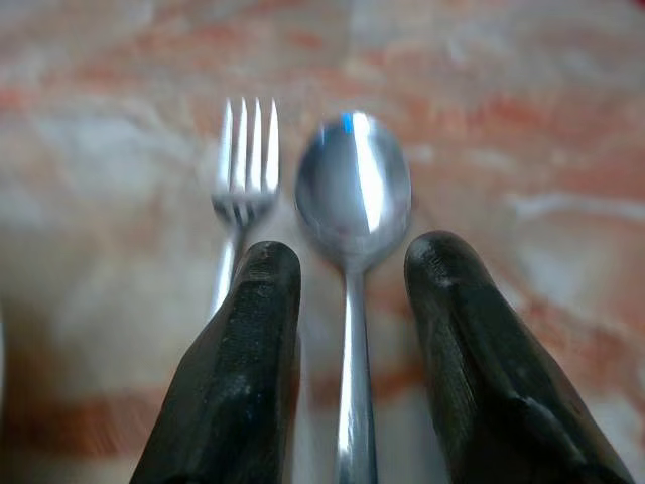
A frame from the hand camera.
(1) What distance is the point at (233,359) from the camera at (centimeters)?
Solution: 6.1 centimeters
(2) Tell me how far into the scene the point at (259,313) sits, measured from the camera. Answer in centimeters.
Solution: 7.2 centimeters
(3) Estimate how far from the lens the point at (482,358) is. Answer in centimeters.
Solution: 6.1 centimeters
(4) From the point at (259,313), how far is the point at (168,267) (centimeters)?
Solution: 6.7 centimeters
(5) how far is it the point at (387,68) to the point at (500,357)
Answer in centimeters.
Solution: 19.7 centimeters
